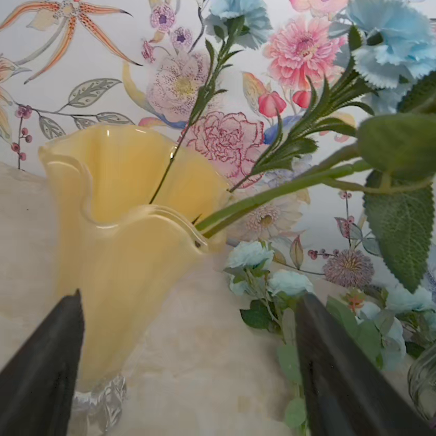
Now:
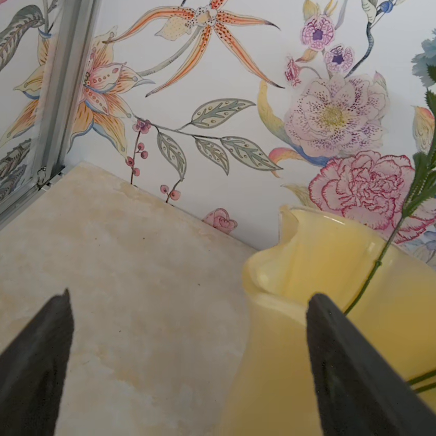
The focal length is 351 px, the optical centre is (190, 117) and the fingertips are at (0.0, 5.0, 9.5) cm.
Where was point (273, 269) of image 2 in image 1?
[68, 149]
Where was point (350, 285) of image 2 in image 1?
[153, 179]
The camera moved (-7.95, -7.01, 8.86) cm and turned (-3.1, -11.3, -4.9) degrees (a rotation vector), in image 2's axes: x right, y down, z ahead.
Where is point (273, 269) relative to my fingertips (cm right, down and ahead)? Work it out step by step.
Same point in image 1: (68, 149)
Lens distortion: small
Without the rotation = (68, 149) rotated by (3.1, 11.3, 4.9) degrees = (140, 122)
Parallax in y = 122 − 269 = -147 px
Pixels from centre = 122 − 117 = 5 px
Depth = (focal length × move down − pixels from centre × move ahead) ÷ parallax = (351 × (-7.01) − 5 × 8.86) ÷ (-147) = (-2460.51 − 44.3) ÷ (-147) = -2504.81 ÷ (-147) = 17.0 cm
Right of the camera ≈ 4.0 cm
Down from the camera ≈ 6.9 cm
Offset = (right, down, depth) − fingertips = (4.0, 6.9, 17.0) − (0.0, 5.0, 9.5) = (4.0, 1.9, 7.5) cm
Between the fingers? no
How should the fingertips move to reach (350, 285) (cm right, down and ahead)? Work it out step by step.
Same point in image 1: (153, 179)
Lens distortion: small
Without the rotation = (153, 179) rotated by (3.1, 11.3, 4.9) degrees = (218, 159)
Parallax in x = 218 − 350 = -132 px
Pixels from centre = 218 − 190 = 28 px
Depth = (focal length × move right − pixels from centre × move ahead) ÷ parallax = (351 × (-7.95) − 28 × 8.86) ÷ (-132) = (-2790.45 − 248.08) ÷ (-132) = -3038.53 ÷ (-132) = 23.0 cm
Right of the camera ≈ 10.5 cm
Down from the camera ≈ 10.3 cm
Offset = (right, down, depth) − fingertips = (10.5, 10.3, 23.0) − (0.0, 5.0, 9.5) = (10.5, 5.3, 13.5) cm
Between the fingers? no
